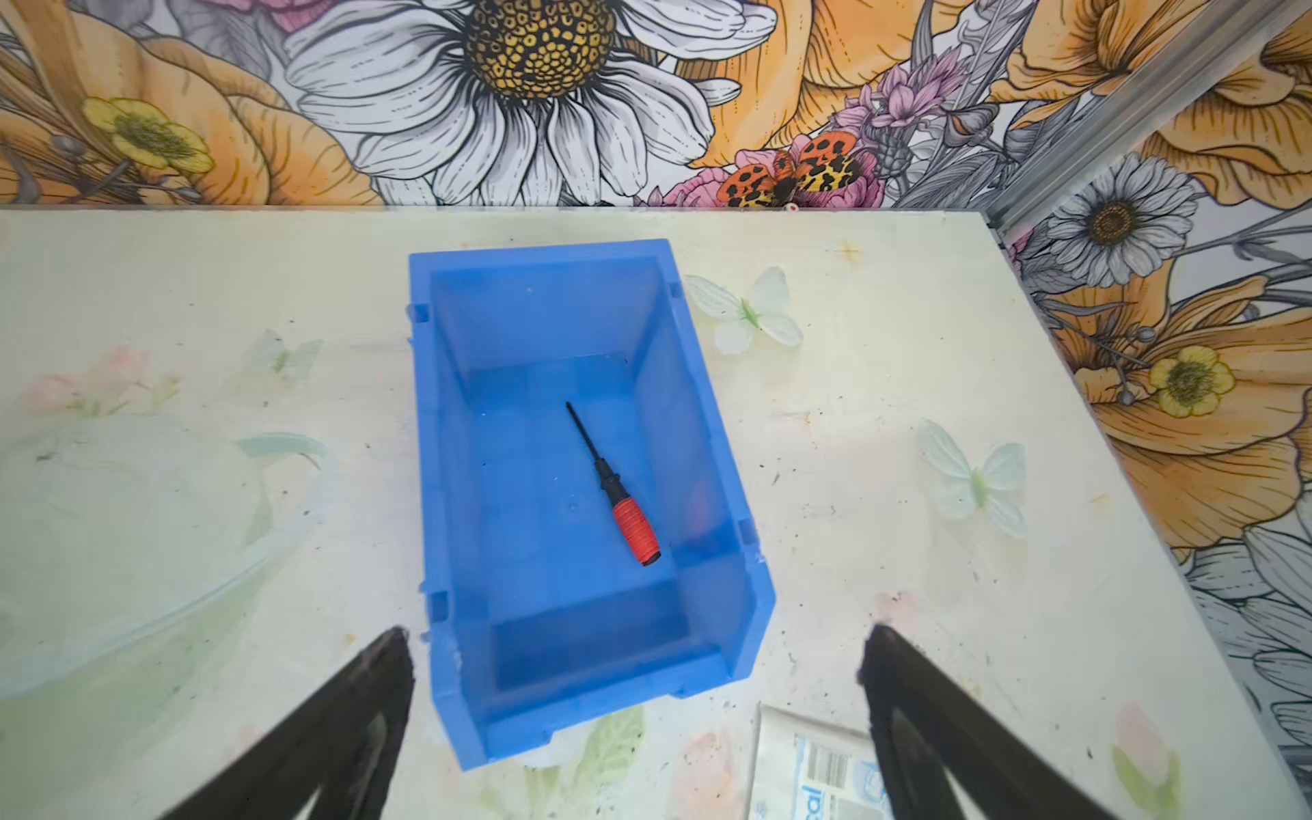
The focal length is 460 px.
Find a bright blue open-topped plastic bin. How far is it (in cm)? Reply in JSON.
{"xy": [511, 540], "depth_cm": 31.3}
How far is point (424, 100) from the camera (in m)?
0.346
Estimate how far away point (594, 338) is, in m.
0.353
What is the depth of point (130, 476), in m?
0.284
